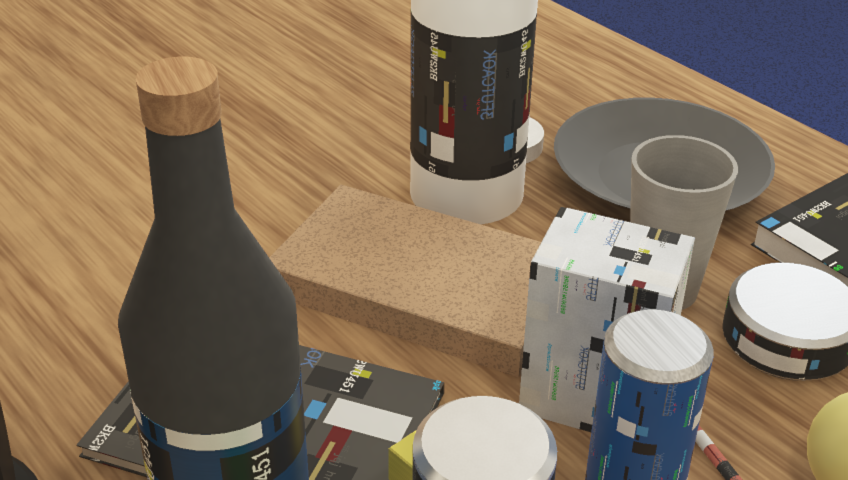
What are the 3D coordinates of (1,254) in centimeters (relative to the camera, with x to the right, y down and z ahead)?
(-30.3, 1.0, 84.0)

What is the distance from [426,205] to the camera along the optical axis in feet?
2.88

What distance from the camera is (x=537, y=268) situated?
0.65m

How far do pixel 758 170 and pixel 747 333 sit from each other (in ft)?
0.68

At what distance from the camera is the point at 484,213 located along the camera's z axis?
870 millimetres

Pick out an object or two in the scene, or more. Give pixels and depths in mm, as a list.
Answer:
- bottle (206,305): 468 mm
- cup (683,205): 732 mm

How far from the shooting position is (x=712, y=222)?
749 mm

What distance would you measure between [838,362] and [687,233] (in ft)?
0.40

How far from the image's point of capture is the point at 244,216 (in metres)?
0.88

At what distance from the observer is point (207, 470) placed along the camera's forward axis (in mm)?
509

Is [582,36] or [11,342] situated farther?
[582,36]

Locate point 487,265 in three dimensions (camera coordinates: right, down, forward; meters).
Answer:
(0.043, 0.017, 0.793)

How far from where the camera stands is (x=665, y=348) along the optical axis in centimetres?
56.6

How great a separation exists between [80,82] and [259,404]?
0.63 metres

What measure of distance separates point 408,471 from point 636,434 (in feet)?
0.41

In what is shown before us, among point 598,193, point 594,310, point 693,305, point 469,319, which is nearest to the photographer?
point 594,310

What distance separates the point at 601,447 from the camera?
59.9 centimetres

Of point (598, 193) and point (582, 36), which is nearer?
point (598, 193)
